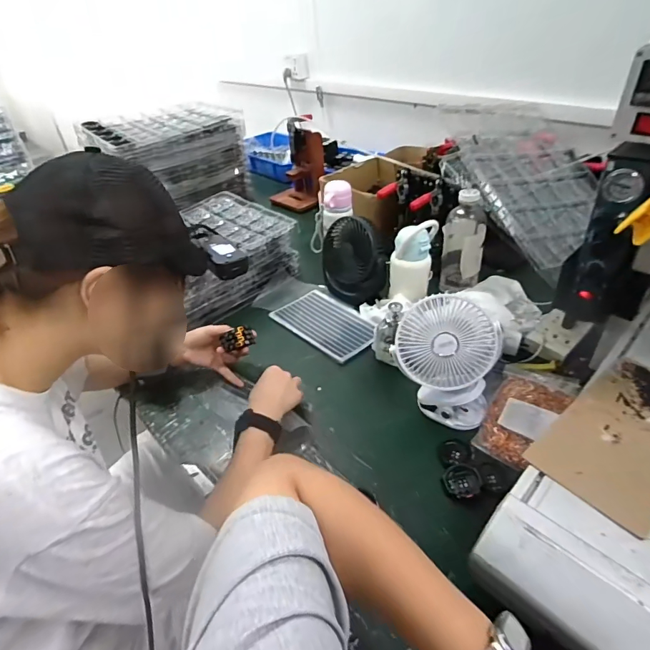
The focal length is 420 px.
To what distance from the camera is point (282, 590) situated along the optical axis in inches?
10.00

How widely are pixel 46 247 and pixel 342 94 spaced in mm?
1378

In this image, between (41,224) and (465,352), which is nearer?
(41,224)

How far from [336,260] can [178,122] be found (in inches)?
29.67

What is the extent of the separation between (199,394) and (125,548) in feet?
1.17

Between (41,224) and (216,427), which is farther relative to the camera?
(216,427)

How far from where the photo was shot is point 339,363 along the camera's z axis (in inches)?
32.16

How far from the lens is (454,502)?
584 mm

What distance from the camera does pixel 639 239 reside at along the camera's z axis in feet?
1.66

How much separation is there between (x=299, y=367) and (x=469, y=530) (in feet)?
1.29

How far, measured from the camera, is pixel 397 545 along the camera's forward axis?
325 mm

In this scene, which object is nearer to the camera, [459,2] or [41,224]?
[41,224]

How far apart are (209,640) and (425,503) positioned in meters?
0.41

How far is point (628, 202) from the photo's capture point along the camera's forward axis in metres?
0.56

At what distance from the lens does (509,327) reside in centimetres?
82.5

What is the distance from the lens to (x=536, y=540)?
0.41 m

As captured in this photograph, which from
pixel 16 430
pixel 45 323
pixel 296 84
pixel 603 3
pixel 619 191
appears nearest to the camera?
pixel 16 430

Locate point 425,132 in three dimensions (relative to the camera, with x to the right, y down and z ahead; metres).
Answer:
(0.320, -0.611, 1.341)

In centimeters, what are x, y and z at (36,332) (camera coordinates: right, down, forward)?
(-31.1, 0.8, 45.7)

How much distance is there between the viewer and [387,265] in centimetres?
91.1

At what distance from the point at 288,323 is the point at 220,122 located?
79.4 centimetres

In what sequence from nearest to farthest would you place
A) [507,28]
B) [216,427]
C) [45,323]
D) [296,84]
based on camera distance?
[45,323], [216,427], [507,28], [296,84]

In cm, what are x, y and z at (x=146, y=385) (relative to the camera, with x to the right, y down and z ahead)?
(-32.1, 10.8, 76.2)
